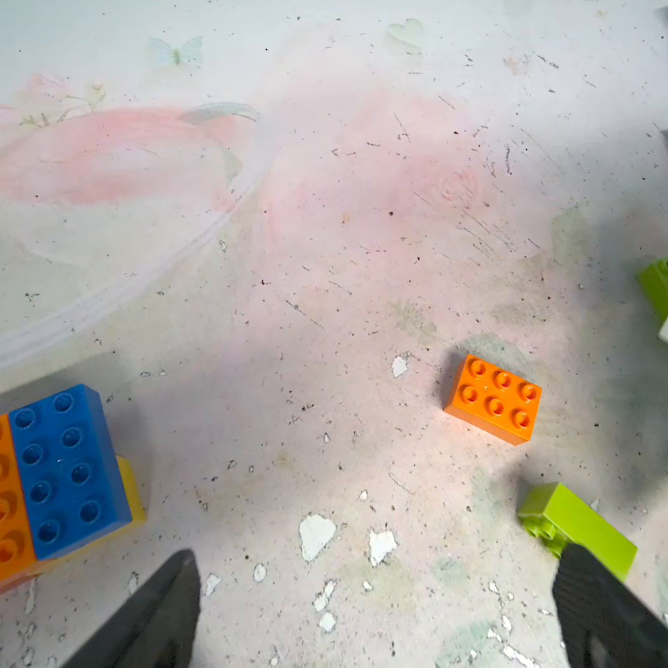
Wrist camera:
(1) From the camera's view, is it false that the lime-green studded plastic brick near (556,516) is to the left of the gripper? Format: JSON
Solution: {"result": "yes"}
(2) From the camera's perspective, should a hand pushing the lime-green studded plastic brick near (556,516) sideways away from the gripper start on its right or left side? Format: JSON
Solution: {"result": "left"}
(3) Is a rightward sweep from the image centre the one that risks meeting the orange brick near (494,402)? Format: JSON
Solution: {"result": "yes"}
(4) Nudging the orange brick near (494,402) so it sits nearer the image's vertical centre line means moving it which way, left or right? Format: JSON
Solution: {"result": "left"}
